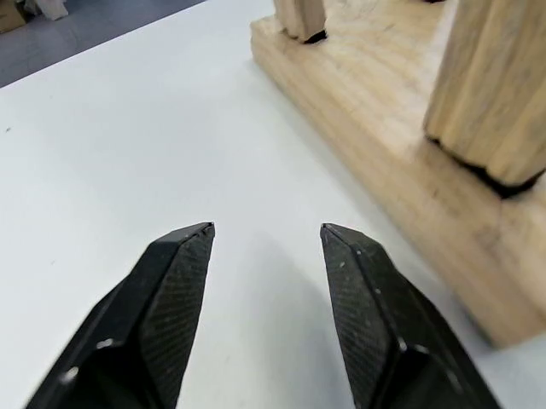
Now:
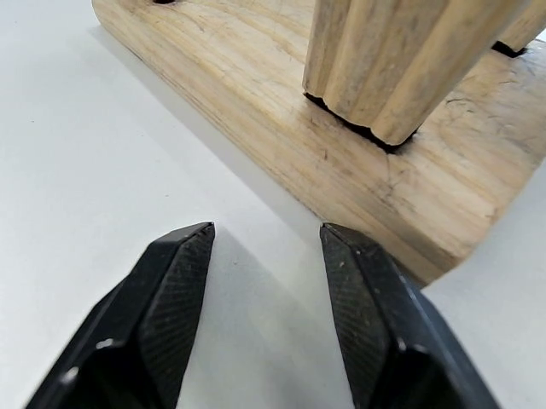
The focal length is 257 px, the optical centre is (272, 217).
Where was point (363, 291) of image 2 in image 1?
on the gripper
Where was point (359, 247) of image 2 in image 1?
on the gripper
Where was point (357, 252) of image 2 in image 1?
on the gripper
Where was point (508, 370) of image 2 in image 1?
out of view
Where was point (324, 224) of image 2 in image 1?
on the gripper
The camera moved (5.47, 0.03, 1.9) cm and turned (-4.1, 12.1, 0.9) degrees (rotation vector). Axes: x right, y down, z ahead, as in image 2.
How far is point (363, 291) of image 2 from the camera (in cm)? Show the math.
In image 1: it moves with the camera, so can't triangulate
Estimated depth ≈ 6.1 cm
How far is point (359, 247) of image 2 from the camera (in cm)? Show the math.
In image 1: it moves with the camera, so can't triangulate
Estimated depth ≈ 6.9 cm
